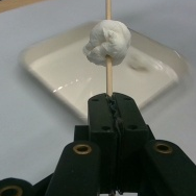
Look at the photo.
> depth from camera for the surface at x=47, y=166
About 6.9 inches.
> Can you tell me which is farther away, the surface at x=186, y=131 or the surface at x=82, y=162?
The surface at x=186, y=131.
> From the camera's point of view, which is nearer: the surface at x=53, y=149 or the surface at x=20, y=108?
The surface at x=53, y=149.
